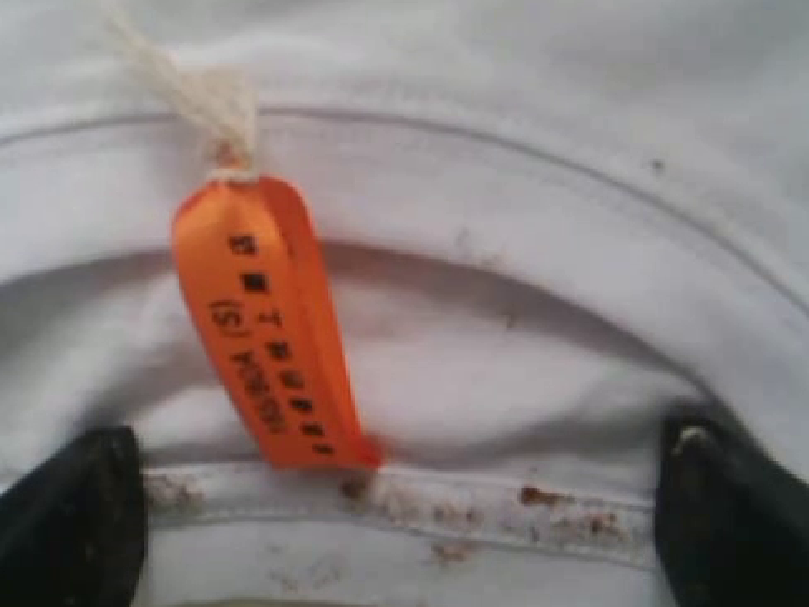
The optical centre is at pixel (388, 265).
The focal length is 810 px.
- I need the 3D location of the orange tag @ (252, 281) in the camera's coordinate frame (x right, y up, z backward). What is it in inches?
= (-0.6, -0.1, -3.8)
